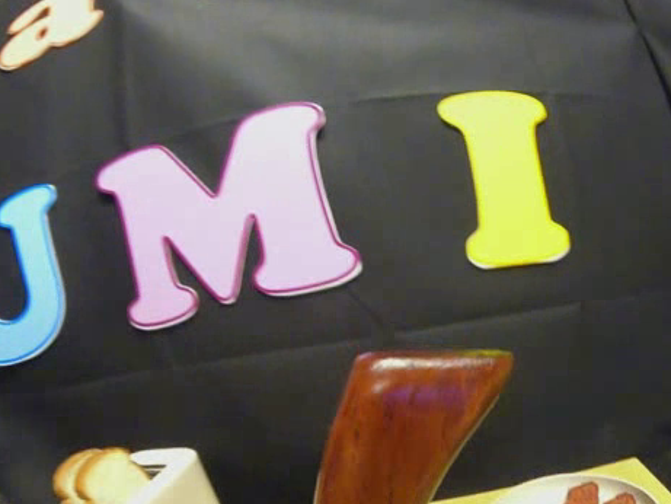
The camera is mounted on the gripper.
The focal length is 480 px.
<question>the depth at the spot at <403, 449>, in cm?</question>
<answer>7.0 centimeters</answer>
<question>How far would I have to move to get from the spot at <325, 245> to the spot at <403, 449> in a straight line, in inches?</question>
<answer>22.6 inches</answer>
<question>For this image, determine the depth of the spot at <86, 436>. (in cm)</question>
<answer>65.6 centimeters</answer>
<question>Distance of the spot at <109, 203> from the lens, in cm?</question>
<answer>67.0 centimeters</answer>
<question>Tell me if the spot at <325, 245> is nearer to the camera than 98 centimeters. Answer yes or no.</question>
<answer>yes</answer>
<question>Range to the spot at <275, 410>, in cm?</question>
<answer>63.5 centimeters</answer>
